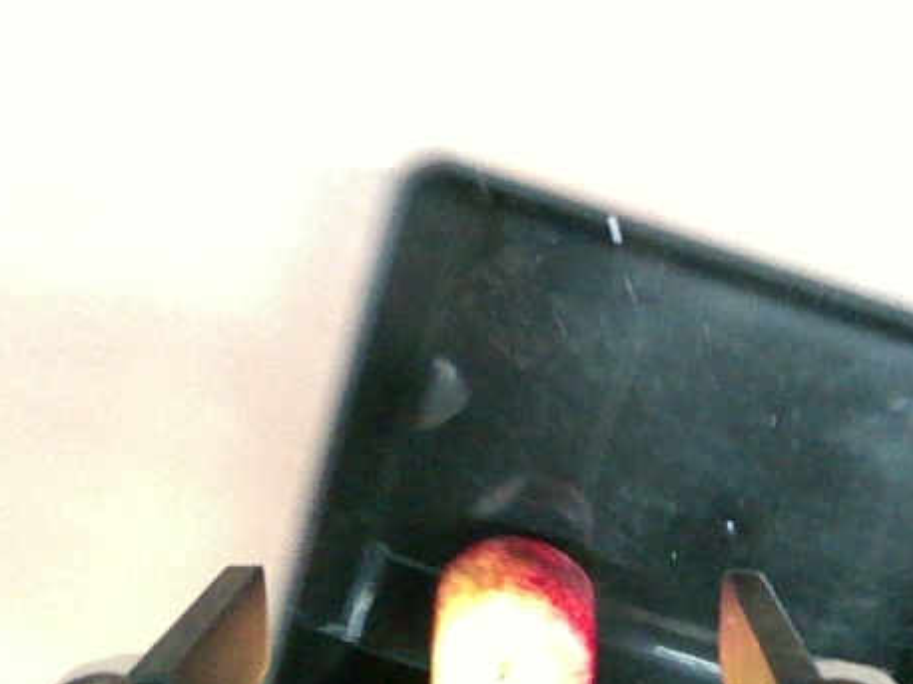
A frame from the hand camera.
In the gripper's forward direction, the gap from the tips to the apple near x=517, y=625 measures 0.110 m.
